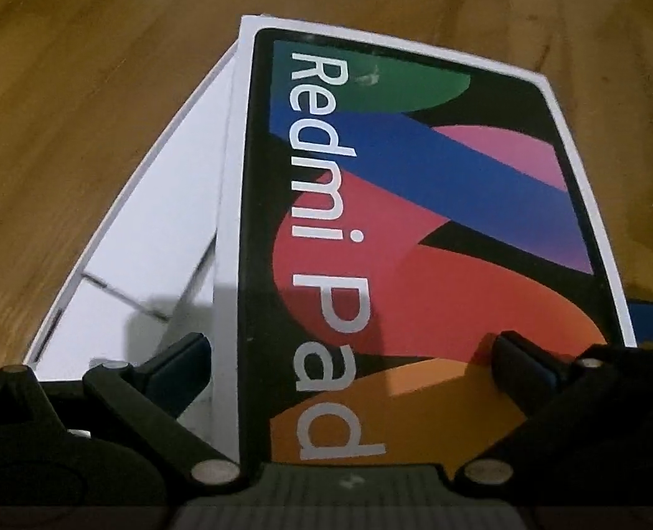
depth excess of pixel (159, 253) over pixel (473, 181) (metres) = 0.046
depth excess of pixel (150, 84) over pixel (281, 272) (metres) = 0.137
depth excess of pixel (648, 2) over pixel (9, 345) (metres) = 0.365
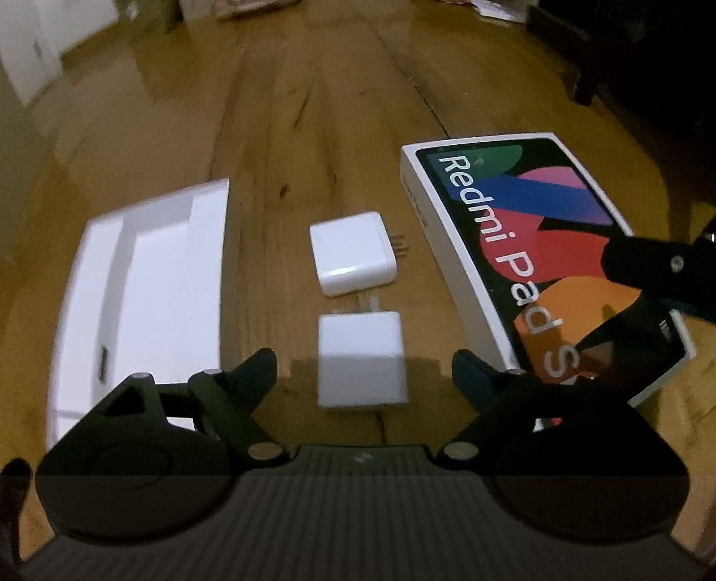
depth excess of pixel (414, 225) over pixel (443, 220) (metres) = 0.052
depth excess of pixel (262, 41) over pixel (573, 288) (metres) = 0.358
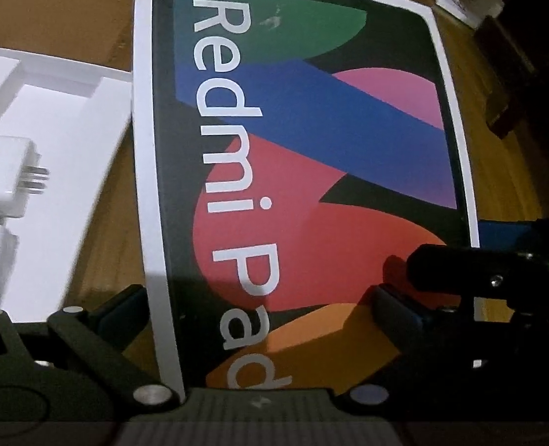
depth excess of pixel (53, 115) over pixel (272, 90) (metres) = 0.119
depth excess of pixel (30, 9) over pixel (305, 276) (metres) = 0.170
